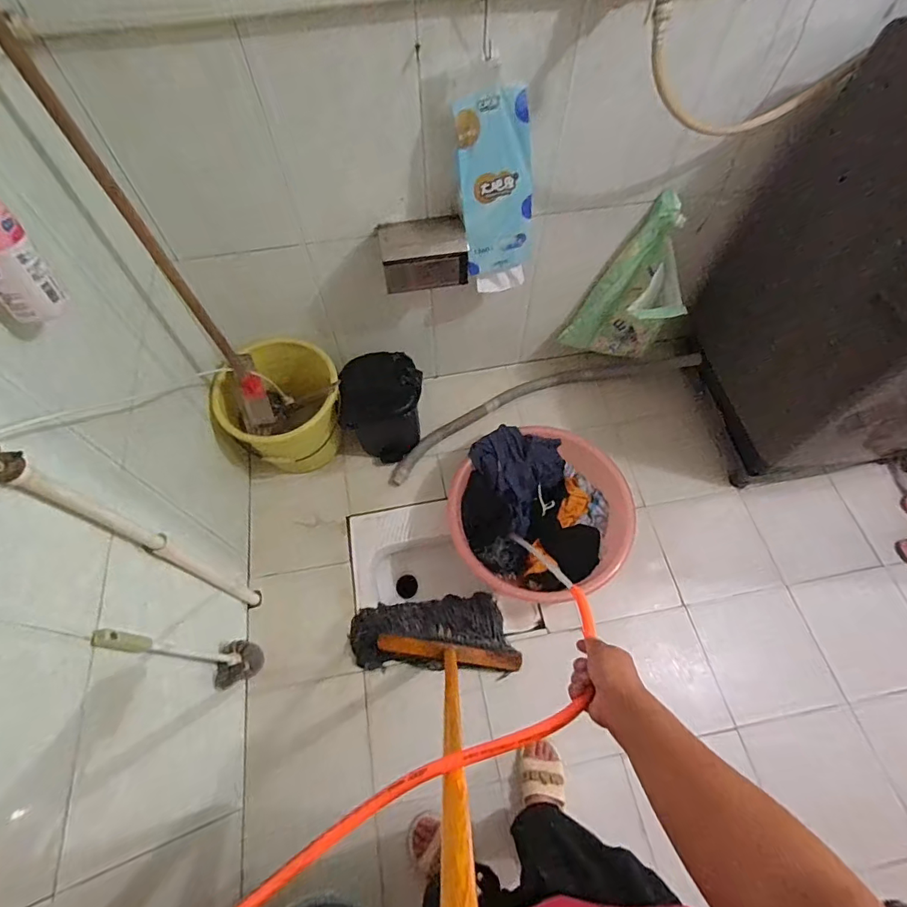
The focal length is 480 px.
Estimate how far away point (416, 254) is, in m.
1.15
